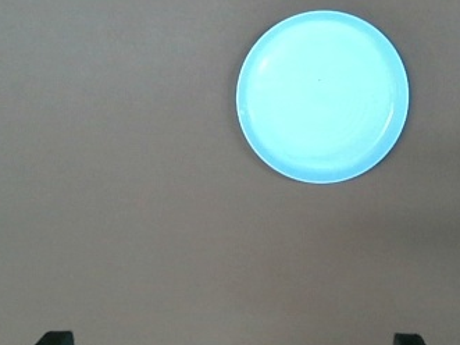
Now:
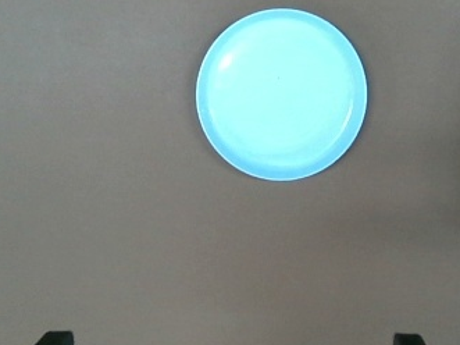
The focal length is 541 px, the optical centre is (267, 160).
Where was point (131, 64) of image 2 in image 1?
[172, 63]
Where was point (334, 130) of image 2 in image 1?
[373, 133]
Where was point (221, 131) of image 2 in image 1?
[260, 132]
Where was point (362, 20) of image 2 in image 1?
[405, 23]
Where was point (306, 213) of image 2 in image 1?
[342, 216]
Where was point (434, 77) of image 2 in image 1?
out of view
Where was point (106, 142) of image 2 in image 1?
[145, 140]
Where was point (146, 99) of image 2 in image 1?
[186, 98]
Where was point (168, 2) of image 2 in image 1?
[211, 1]
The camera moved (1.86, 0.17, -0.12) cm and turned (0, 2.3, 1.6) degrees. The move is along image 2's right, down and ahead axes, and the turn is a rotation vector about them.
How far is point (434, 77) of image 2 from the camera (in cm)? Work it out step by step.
Match in image 1: out of view, so can't triangulate
Depth: about 59.9 cm
